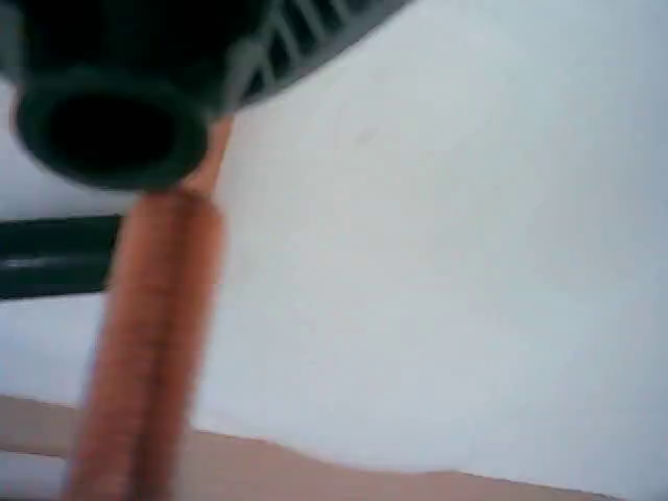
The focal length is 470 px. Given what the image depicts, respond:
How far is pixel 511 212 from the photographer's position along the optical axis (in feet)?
0.499

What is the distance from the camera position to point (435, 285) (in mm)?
162

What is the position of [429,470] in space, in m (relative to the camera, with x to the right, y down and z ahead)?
(0.032, 0.085, 0.182)

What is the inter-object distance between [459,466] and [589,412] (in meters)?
0.053

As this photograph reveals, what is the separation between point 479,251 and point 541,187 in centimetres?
2.8

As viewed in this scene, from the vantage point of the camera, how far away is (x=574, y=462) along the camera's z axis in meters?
0.174

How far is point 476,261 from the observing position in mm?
160

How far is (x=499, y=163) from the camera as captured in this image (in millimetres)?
144

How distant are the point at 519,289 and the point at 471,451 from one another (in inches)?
2.62

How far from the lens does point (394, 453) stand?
184 millimetres

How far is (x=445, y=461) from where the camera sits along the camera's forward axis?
0.182 metres

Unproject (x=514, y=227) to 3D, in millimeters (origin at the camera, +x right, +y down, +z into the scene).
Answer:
(55, -8, 155)

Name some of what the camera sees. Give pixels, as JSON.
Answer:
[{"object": "black sleeve", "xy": [110, 125]}]

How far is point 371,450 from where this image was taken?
0.185 metres
